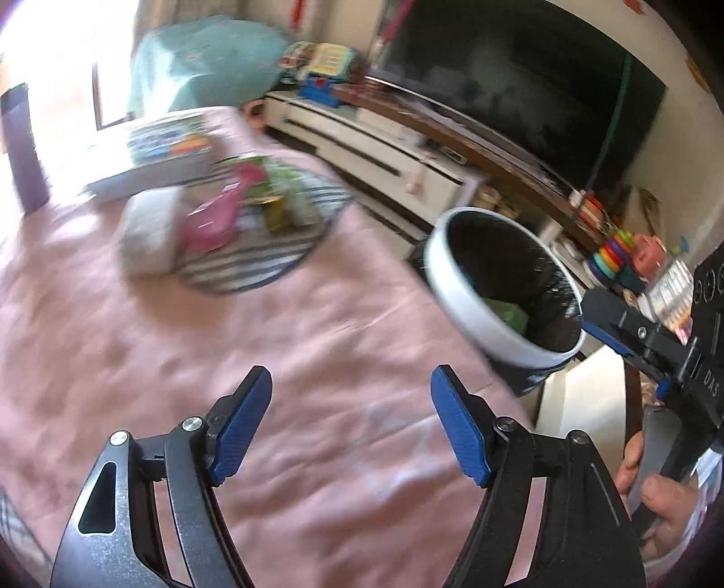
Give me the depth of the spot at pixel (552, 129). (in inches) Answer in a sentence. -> The spot at pixel (552, 129) sits 27.4 in from the camera.
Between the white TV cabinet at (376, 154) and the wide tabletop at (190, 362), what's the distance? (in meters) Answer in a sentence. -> Going straight from the white TV cabinet at (376, 154) to the wide tabletop at (190, 362) covers 1.119 m.
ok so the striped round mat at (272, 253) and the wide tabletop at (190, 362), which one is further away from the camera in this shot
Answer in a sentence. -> Of the striped round mat at (272, 253) and the wide tabletop at (190, 362), the one sitting further away is the striped round mat.
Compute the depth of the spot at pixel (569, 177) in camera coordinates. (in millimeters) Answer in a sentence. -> From the viewpoint of this photo, the spot at pixel (569, 177) is 754 mm away.
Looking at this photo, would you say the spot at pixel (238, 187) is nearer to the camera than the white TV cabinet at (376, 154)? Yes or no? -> Yes
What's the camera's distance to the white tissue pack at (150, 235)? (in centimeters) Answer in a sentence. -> The camera is separated from the white tissue pack at (150, 235) by 16.5 cm.
